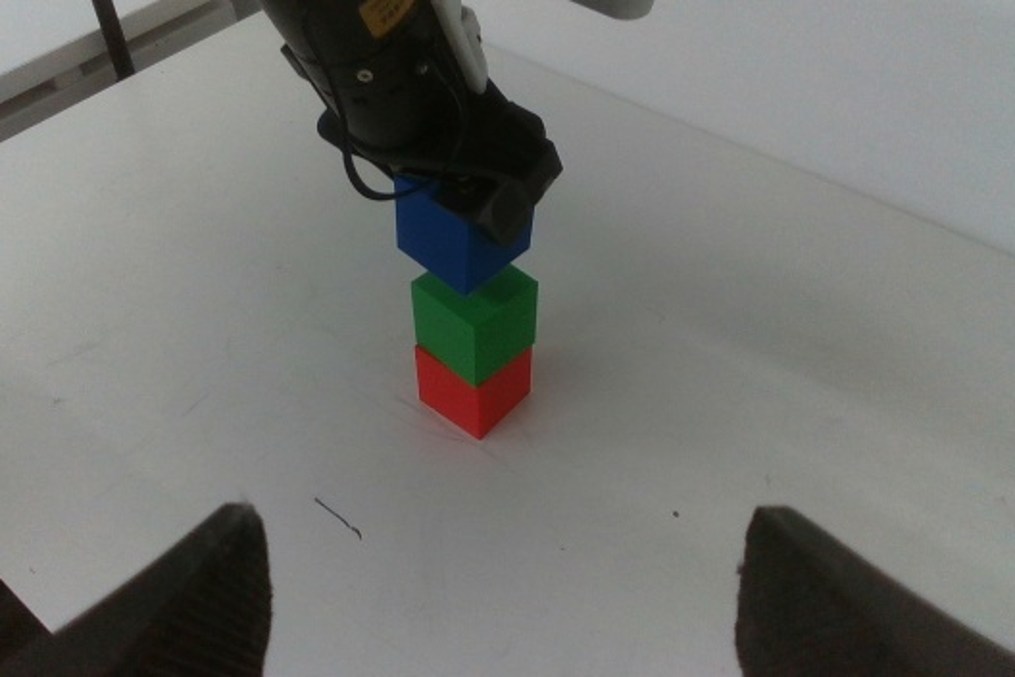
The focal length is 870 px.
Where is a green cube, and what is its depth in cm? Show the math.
Pixel: (475, 327)
Endpoints: (415, 333), (535, 322)
Size in the image = sqrt((535 - 415)^2 + (333 - 322)^2) = 121 px
True size: about 6.8 cm
Depth = focal length * true size / size in the image = 870 * 6.8 / 121 = 48.9 cm
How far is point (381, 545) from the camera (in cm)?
47.3
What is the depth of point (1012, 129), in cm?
58.9
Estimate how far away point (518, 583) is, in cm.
45.6
